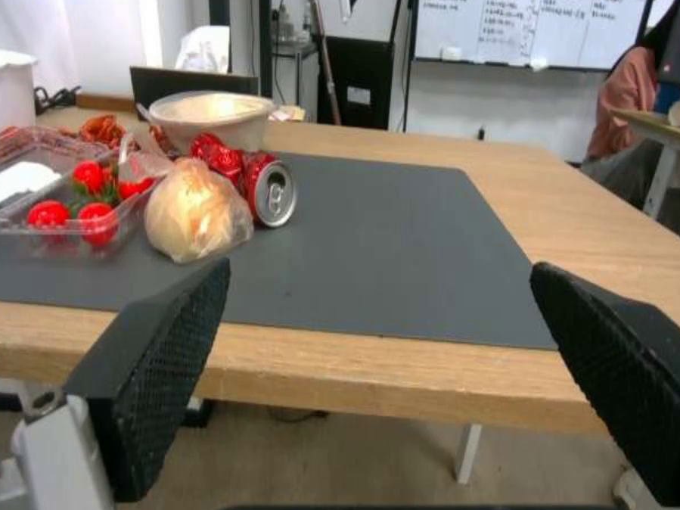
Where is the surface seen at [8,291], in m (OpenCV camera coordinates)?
(-0.246, 0.020, 0.276)

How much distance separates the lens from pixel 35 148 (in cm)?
43.4

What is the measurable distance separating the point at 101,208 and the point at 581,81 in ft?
10.431

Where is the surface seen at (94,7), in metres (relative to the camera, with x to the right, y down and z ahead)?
(-0.480, -0.365, 0.724)

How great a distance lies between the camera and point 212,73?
679mm

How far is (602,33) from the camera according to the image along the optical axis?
2.329 m

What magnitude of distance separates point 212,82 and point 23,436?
70.0 cm

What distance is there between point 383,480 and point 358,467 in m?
0.077

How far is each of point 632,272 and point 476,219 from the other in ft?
0.498

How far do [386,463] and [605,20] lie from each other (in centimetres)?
255.7

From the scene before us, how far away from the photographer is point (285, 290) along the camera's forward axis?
29.2 cm

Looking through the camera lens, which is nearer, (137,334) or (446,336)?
(137,334)

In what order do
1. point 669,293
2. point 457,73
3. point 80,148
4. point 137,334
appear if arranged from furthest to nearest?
point 457,73 → point 80,148 → point 669,293 → point 137,334

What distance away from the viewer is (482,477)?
1.034 metres

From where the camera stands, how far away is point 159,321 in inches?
3.35

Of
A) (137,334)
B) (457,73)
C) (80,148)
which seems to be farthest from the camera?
(457,73)

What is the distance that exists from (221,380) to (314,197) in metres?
0.255

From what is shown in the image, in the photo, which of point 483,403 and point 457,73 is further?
point 457,73

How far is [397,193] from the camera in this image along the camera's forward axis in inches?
19.05

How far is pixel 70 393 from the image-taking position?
0.069 metres

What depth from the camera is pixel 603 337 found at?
0.285ft

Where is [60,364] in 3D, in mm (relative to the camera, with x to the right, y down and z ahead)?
(-176, 52, 234)

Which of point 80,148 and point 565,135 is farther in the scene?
point 565,135
